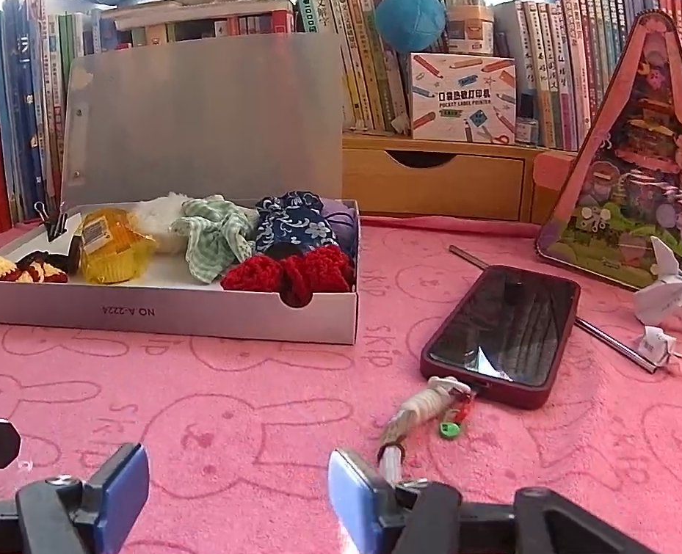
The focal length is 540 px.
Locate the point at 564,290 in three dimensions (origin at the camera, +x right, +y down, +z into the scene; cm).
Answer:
(17.3, 0.7, 39.6)

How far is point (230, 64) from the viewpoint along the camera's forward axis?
1.839ft

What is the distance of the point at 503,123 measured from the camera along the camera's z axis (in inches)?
22.79

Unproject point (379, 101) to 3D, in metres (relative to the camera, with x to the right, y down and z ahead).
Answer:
(0.051, -0.211, 0.636)

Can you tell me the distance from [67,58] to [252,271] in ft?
1.417

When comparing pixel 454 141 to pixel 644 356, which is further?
pixel 454 141

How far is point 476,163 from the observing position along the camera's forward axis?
1.932ft

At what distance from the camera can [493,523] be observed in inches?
3.25

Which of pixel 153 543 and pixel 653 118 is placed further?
pixel 653 118

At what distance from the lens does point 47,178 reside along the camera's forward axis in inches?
23.40

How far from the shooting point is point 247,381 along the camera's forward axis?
0.996 feet

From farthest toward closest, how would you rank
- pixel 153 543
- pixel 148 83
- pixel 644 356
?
pixel 148 83 > pixel 644 356 > pixel 153 543

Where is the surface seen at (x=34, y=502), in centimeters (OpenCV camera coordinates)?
(-5.0, 3.7, 7.4)

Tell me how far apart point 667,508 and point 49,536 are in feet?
0.848

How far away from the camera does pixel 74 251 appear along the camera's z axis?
0.433 metres

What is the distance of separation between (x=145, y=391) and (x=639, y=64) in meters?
0.459

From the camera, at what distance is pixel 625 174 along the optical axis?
44.4 cm

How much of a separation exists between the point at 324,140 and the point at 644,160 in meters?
0.319

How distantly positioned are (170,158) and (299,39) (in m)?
0.193

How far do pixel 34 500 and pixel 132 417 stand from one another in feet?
0.648

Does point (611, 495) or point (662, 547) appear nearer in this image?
point (662, 547)

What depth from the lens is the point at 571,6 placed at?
54.2 cm

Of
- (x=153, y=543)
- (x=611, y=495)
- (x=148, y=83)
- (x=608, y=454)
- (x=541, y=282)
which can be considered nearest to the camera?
(x=153, y=543)
